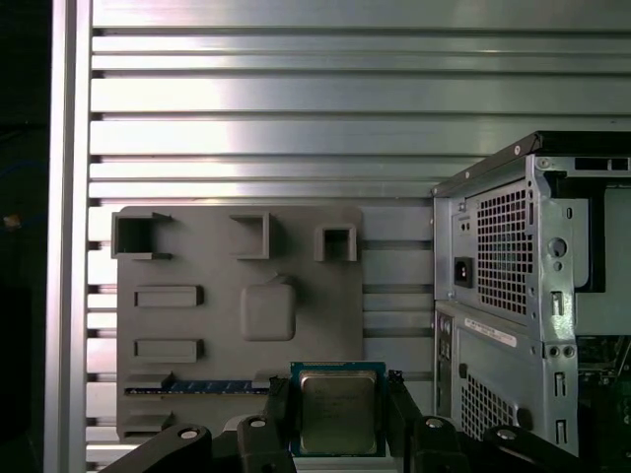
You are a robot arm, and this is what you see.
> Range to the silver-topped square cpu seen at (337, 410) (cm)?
Approx. 14.7 centimetres.
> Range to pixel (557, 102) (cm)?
Approx. 36.2 centimetres.
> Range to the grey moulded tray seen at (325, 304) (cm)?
Approx. 34.8 centimetres.
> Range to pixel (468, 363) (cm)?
Approx. 27.2 centimetres.
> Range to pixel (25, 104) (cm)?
Approx. 119.4 centimetres.
